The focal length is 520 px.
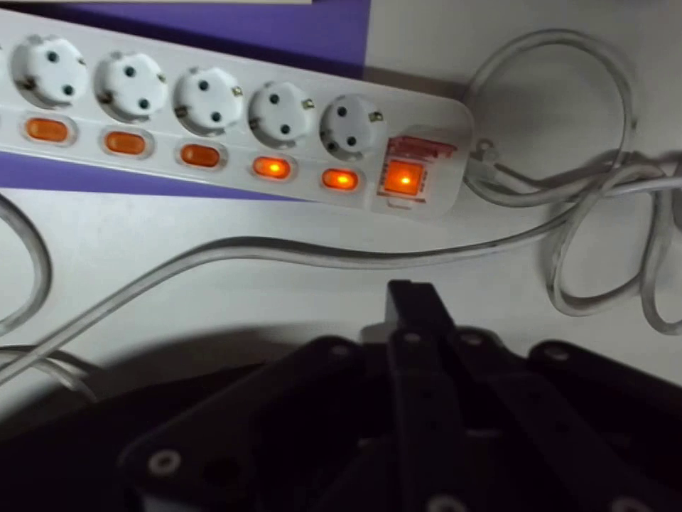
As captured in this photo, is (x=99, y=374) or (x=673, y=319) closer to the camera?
(x=99, y=374)

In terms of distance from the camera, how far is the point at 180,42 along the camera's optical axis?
30.6cm

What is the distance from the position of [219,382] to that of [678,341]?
1.221 ft

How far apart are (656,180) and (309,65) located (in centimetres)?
25.3

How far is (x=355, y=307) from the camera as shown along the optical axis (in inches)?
14.96

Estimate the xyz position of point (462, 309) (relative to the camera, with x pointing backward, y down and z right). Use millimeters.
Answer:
(-397, 41, 91)

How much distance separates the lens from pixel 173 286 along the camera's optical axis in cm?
35.1

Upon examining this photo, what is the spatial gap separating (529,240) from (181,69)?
0.261 metres

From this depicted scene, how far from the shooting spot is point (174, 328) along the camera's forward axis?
361mm

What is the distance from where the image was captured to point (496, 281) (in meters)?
0.394

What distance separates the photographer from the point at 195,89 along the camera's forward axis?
11.64 inches

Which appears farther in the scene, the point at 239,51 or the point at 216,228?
the point at 216,228

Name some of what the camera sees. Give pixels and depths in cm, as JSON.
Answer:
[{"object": "strip", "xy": [163, 127], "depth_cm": 29.0}]

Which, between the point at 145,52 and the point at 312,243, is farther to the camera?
the point at 312,243

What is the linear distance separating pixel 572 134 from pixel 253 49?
224 mm

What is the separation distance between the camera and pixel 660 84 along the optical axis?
368 mm

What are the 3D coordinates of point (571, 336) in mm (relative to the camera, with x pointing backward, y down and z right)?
(-422, 64, 182)

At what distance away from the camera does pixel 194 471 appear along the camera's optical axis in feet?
0.272
